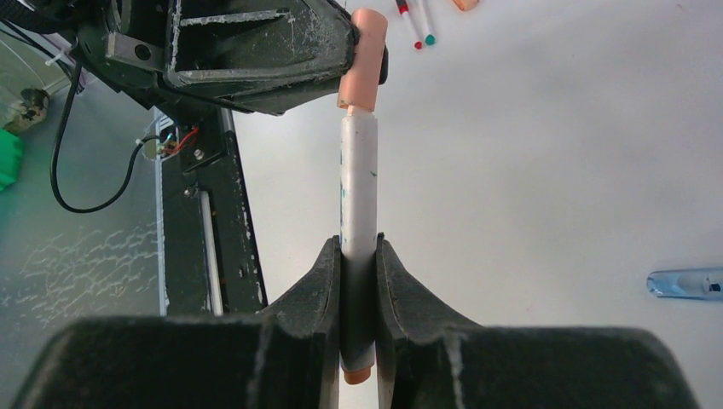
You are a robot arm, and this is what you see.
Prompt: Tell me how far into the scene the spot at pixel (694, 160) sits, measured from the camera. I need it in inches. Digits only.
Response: 12.4

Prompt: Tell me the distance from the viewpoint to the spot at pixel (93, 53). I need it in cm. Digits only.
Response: 21.4

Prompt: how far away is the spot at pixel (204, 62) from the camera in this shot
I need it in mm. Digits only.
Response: 149

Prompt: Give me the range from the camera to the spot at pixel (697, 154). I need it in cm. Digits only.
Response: 31.5

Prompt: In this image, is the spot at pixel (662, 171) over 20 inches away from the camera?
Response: no

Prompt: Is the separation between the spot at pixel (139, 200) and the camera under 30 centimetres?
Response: no

